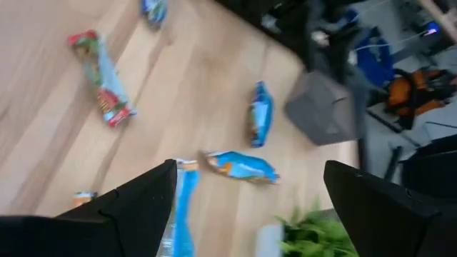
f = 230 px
[request] distance from fingertips to the blue bar? Tell me briefly.
[reply] From the fingertips, the distance to the blue bar comes to 24.6 cm.
